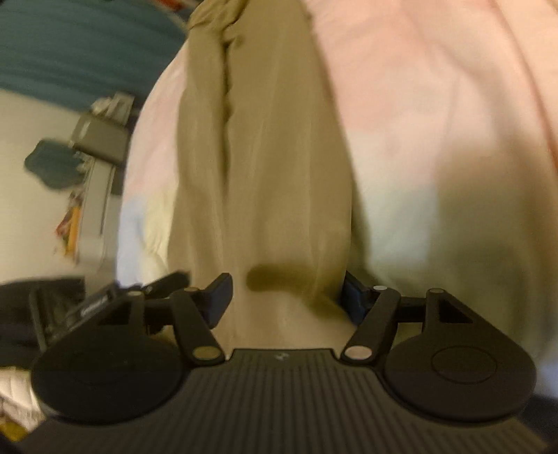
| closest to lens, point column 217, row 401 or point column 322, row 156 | point column 217, row 401 |
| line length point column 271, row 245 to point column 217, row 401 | 0.103 meters |
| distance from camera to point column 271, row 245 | 0.144 meters |
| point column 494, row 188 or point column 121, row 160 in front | point column 494, row 188 |
